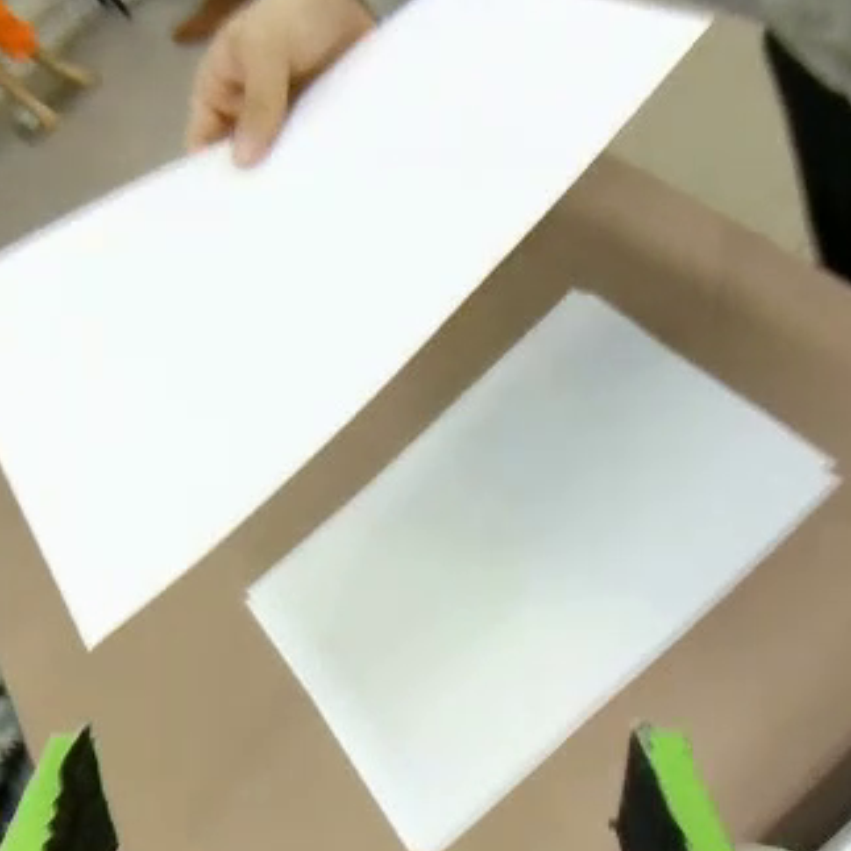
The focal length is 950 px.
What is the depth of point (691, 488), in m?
0.494
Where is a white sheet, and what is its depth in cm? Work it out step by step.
Location: (599, 488)
Edge pixels: (334, 733), (715, 381)
Apparent span = sqrt((715 - 334)^2 + (733 - 381)^2) = 519 px
Real span: about 29.5 cm
Distance = focal length * real span / apparent span = 950 * 29.5 / 519 = 54.0 cm
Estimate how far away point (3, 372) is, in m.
0.396
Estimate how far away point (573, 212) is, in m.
0.639
